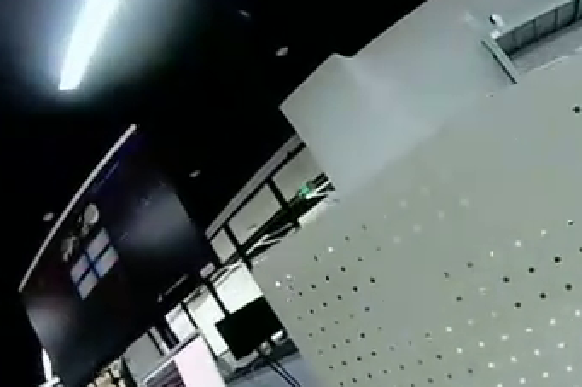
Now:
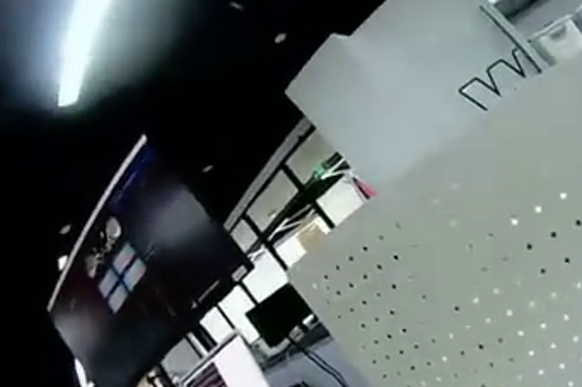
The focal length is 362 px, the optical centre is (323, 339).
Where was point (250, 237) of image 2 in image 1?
[228, 249]
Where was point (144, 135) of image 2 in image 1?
[134, 124]
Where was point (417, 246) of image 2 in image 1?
[381, 249]
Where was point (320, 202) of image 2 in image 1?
[300, 219]
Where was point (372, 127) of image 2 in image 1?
[361, 149]
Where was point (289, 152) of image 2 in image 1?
[276, 167]
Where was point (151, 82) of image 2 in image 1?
[150, 80]
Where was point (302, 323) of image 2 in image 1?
[271, 338]
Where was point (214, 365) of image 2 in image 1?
[174, 364]
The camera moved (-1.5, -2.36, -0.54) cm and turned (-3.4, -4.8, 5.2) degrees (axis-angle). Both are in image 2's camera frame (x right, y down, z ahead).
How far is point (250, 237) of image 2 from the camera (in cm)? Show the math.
In image 1: (228, 249)
Lens distortion: small
With the camera's turn undone = (228, 249) rotated by (3.4, 4.8, -5.2) degrees = (250, 235)
Parallax in y = 235 − 237 = -2 px, too small to triangulate
Depth ≈ 490.6 cm
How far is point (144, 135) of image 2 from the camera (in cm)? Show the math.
In image 1: (134, 124)
Lens distortion: too large to triangulate
Depth ≈ 54.4 cm
